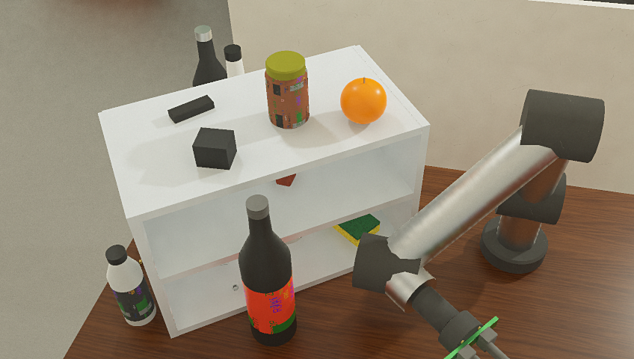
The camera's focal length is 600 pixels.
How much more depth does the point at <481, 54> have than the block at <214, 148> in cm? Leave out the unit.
59.9
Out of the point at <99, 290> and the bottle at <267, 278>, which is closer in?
bottle at <267, 278>
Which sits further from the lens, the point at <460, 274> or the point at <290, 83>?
point at <460, 274>
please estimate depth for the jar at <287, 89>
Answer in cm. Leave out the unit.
84.0
